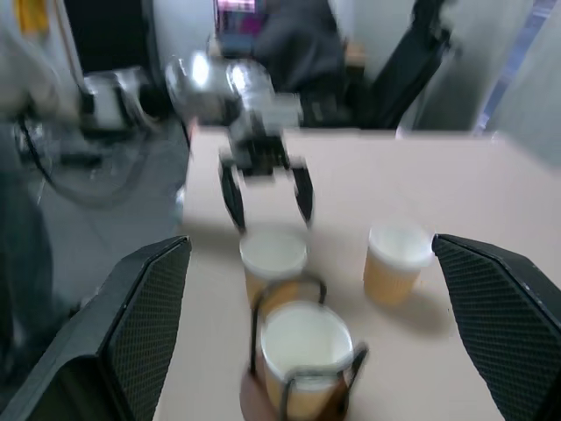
**depth check: point (545, 39) vs point (210, 99), which is farther**
Point (545, 39)

**depth check: point (141, 105) vs point (483, 286), which is farther**
Point (141, 105)

**depth check: point (521, 266) vs point (401, 203), which is farther**
Point (401, 203)

**Is point (159, 379) at less than 30 millimetres from the camera?**
No

